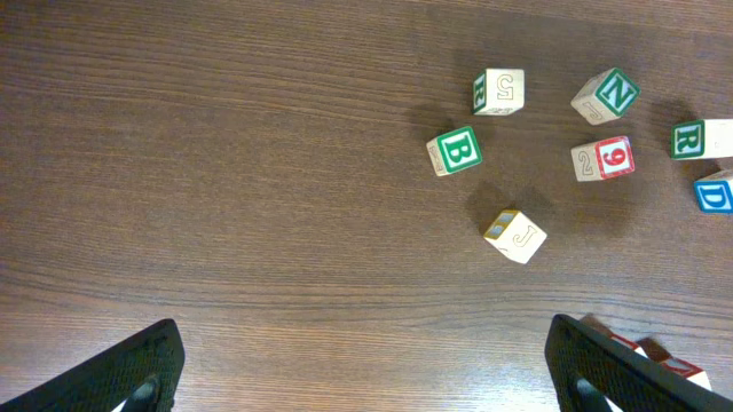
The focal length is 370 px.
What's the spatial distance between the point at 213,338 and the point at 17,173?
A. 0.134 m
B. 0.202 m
B
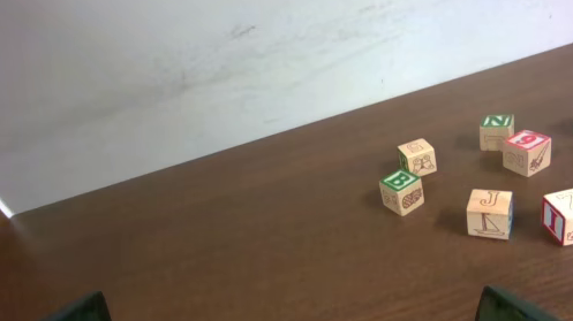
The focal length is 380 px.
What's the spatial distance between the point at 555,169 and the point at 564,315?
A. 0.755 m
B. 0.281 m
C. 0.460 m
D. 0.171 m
D
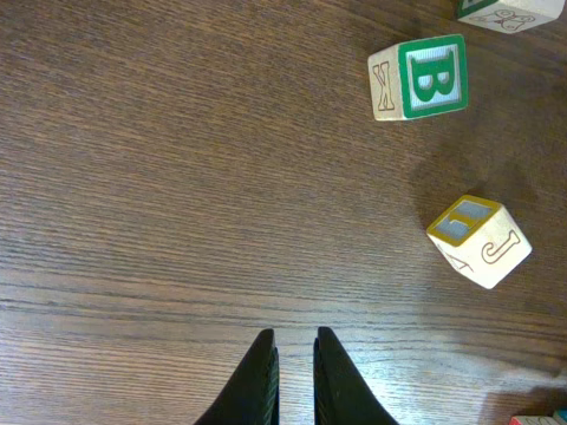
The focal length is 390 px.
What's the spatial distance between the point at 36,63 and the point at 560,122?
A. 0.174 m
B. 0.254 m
B
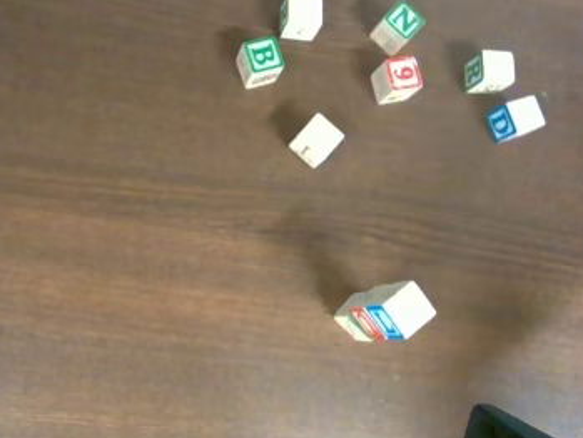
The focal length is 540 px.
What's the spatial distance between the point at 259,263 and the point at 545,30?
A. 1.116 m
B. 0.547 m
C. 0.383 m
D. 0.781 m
C
